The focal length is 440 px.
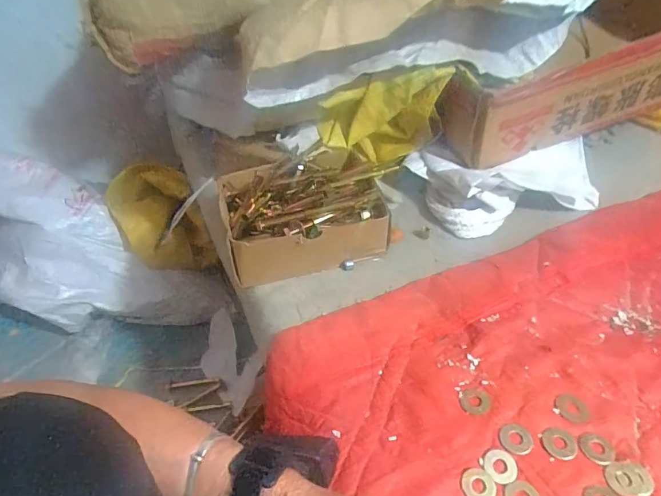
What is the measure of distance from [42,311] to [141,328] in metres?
0.205

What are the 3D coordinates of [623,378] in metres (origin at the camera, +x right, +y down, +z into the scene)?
(0.250, 0.112, 0.372)

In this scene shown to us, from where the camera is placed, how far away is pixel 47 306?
877 millimetres

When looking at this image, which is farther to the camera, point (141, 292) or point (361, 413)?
point (141, 292)

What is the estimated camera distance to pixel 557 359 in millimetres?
388

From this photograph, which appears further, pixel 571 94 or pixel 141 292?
pixel 141 292

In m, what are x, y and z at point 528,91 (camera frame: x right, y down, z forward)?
(0.224, -0.176, 0.503)

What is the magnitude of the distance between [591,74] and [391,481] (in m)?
0.507

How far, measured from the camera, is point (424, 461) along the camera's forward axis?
0.335m

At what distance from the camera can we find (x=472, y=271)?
472mm

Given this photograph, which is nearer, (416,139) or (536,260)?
(536,260)

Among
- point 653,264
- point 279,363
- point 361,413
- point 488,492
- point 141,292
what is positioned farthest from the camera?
point 141,292

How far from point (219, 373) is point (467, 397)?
0.647 meters

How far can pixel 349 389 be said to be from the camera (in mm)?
388

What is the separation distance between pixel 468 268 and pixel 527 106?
0.680 ft

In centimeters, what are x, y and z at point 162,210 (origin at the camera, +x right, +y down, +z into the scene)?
(-36.4, -8.0, 93.7)

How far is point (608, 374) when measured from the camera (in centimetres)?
37.6

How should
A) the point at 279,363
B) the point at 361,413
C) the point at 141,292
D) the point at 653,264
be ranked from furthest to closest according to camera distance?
the point at 141,292, the point at 653,264, the point at 279,363, the point at 361,413

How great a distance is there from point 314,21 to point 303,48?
2.5cm

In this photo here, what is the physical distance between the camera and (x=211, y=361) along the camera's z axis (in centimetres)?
91.6

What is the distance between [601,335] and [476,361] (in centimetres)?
12.1

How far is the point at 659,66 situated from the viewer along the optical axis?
56.6 centimetres

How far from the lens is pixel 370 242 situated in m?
0.490
